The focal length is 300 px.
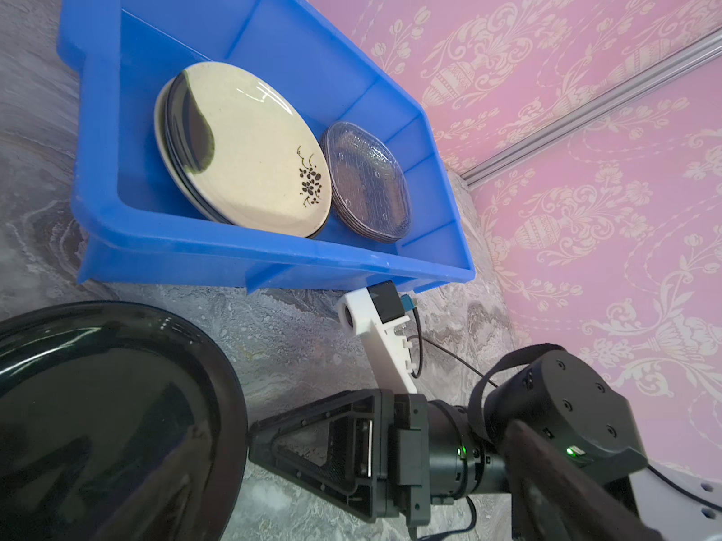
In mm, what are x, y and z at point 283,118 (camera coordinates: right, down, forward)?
(-78, -143, 301)

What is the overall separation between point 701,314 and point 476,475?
0.659 meters

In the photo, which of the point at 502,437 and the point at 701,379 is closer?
the point at 502,437

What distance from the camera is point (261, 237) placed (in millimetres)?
156

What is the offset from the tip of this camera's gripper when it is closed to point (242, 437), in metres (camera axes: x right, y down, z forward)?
(-0.075, 0.051, 0.100)

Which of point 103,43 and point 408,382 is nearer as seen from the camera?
point 103,43

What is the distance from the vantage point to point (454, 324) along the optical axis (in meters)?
0.505

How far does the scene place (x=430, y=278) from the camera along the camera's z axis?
0.966 feet

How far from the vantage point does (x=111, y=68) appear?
0.414 feet

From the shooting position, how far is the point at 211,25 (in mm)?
267

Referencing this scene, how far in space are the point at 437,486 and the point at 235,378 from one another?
148 mm

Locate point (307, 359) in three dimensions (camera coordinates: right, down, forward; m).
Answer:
(-0.047, 0.074, 0.270)

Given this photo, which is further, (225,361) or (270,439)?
(225,361)

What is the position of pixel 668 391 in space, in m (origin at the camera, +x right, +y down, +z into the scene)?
(0.586, 0.216, 0.589)

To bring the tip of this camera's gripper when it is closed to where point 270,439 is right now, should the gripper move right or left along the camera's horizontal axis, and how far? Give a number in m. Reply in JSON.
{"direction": "left", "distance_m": 0.053}

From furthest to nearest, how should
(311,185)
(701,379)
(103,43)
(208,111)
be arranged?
(701,379)
(311,185)
(208,111)
(103,43)

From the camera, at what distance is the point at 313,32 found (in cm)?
29.3

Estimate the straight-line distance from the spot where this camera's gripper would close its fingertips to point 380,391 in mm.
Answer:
98

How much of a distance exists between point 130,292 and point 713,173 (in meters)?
0.914

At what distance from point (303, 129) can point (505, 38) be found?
0.427 m

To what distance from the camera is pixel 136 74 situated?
0.238 m

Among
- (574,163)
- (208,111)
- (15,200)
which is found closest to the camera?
(15,200)

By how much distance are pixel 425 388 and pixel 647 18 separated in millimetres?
696

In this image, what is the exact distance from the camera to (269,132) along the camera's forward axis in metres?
0.296

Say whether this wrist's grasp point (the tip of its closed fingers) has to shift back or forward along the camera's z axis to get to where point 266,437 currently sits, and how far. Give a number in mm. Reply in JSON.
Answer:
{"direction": "forward", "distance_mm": 84}

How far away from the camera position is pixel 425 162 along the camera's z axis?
417 mm

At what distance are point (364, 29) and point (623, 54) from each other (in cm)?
51.9
